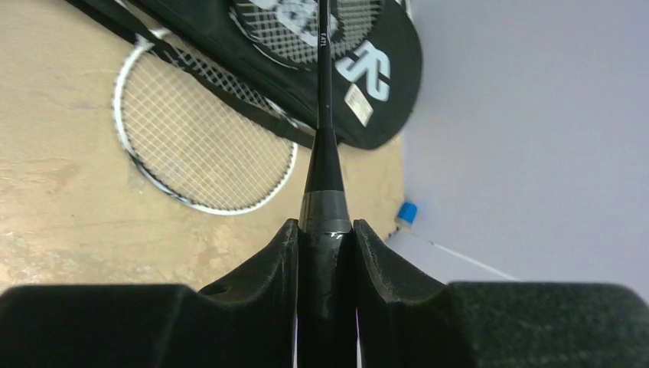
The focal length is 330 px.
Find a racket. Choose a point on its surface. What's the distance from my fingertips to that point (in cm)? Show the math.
Where the fingertips would meet: at (327, 223), depth ~ 15.0 cm
Racket: at (208, 156), depth ~ 39.8 cm
Ahead = object depth - fingertip depth = 39.8 - 15.0 = 24.8 cm
Right of the fingertips ~ -14.5 cm
Down from the fingertips ~ -5.4 cm
Straight-line distance = sqrt(ahead**2 + right**2 + down**2) = sqrt(24.8**2 + (-14.5)**2 + (-5.4)**2) = 29.2 cm
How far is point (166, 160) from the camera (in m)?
0.365
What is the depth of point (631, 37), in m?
0.375
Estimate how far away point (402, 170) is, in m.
0.707
